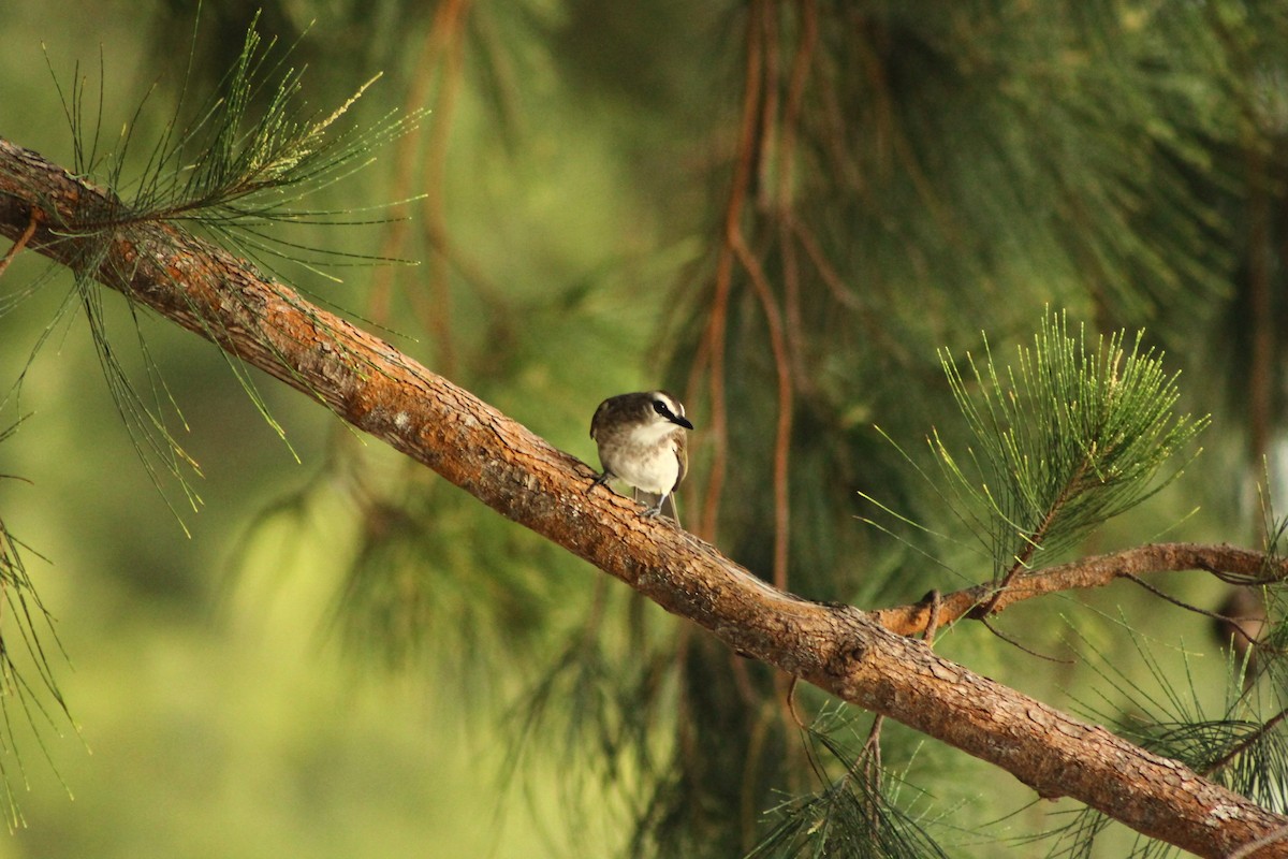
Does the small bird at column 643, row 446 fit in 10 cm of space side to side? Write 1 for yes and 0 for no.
1
